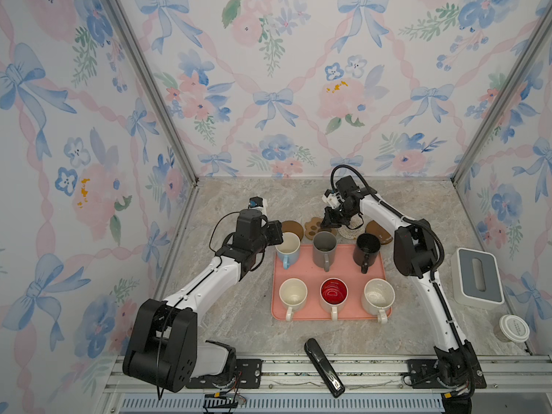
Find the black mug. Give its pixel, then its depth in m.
(366, 251), 0.970 m
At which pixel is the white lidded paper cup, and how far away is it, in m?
(515, 328), 0.773 m
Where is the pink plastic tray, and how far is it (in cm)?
(345, 268), 95.3 cm
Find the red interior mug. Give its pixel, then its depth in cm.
(334, 292), 88.5 cm
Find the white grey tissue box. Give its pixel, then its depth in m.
(477, 282), 0.873 m
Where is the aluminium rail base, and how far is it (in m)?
(289, 384), 0.743 m
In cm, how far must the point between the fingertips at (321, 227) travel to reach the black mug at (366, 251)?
19.4
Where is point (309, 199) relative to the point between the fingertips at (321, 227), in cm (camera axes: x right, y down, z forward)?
-4.7, -11.0, 9.7
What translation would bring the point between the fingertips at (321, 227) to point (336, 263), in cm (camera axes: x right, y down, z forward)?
5.0, 12.0, -8.5
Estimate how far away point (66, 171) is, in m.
0.60
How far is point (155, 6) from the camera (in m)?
0.76
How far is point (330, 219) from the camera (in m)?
0.96
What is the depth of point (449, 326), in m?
0.67
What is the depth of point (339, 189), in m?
0.94
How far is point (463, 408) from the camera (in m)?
0.71
